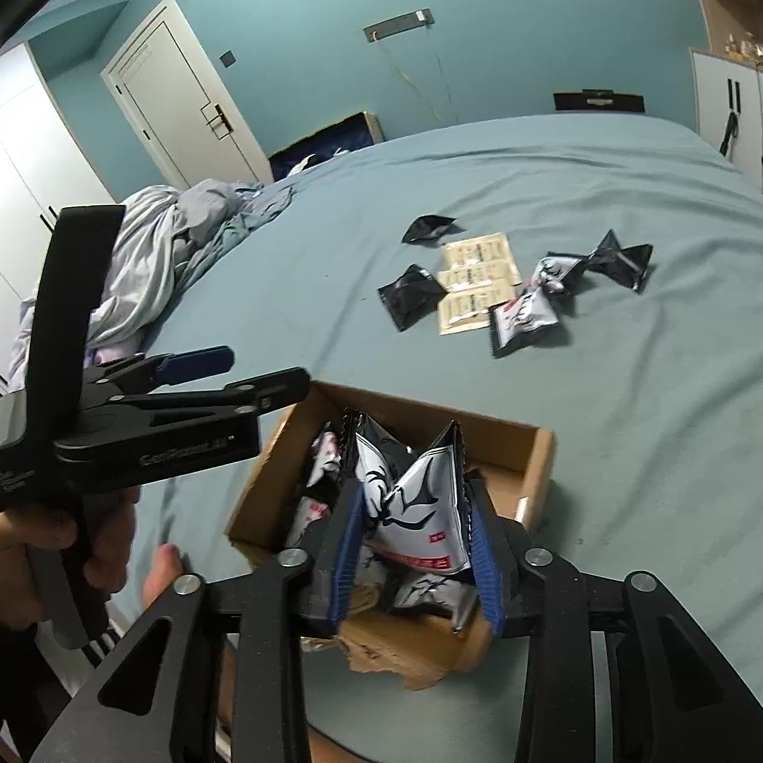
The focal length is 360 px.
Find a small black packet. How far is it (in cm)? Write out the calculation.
Location: (414, 295)
Edge pixels: (388, 312), (434, 278)
Apparent size = √((434 - 388)² + (312 - 278)²) = 57 px
Actual size ≈ 5.9 cm
Depth = focal length · actual size / apparent size = 360 · 5.9 / 57 = 37.3 cm
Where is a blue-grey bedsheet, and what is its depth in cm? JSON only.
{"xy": [713, 406], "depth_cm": 20.6}
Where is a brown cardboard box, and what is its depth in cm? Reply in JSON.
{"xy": [512, 454], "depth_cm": 22.4}
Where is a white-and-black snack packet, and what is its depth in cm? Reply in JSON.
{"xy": [522, 318], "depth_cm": 29.1}
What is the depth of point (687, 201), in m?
0.336
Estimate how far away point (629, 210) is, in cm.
35.9
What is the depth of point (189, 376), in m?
0.204
